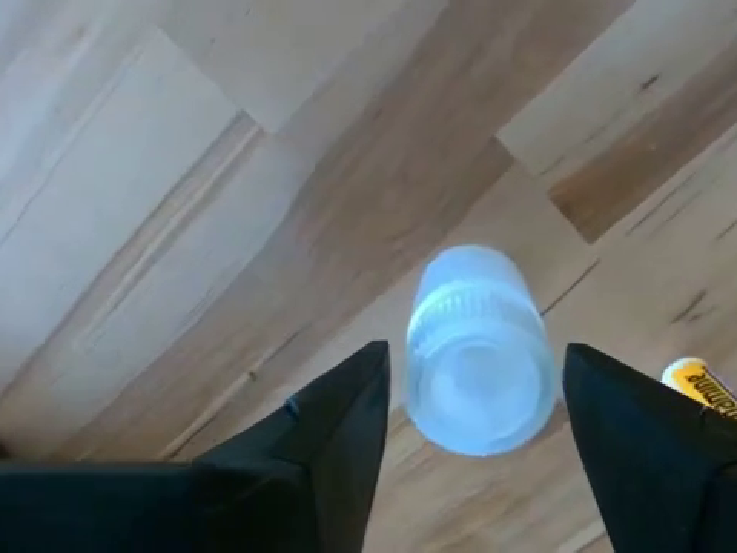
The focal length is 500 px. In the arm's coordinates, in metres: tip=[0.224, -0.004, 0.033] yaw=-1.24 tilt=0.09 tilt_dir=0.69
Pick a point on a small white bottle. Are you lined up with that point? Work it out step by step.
Small white bottle: at (475, 369)
Going straight down, the gripper lands at: (487, 368)
Gap right in the picture: about -0.003 m
Gap up in the picture: about 0.003 m
Picture right, in the arm's axes = (cos(yaw), sin(yaw)) = (cos(-1.24), sin(-1.24)) = (0.325, -0.946)
Picture up, in the arm's axes = (-sin(yaw), cos(yaw)) = (0.946, 0.325)
Move = gap right * picture right + gap up * picture up = -0.003 * (0.325, -0.946) + 0.003 * (0.946, 0.325) = (0.002, 0.004) m
Target = tip + move = (0.224, -0.004) + (0.002, 0.004) = (0.226, 0.000) m
Length of the move = sqrt(0.002^2 + 0.004^2) = 0.004 m
Lined up (within 0.02 m)? 0.004 < 0.02, so yes
